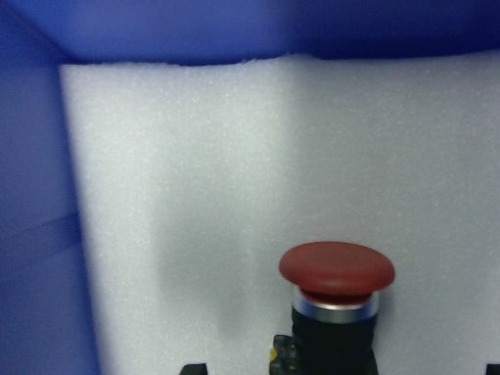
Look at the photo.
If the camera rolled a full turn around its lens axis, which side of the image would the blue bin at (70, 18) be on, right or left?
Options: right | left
left
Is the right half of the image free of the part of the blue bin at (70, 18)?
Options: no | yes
yes
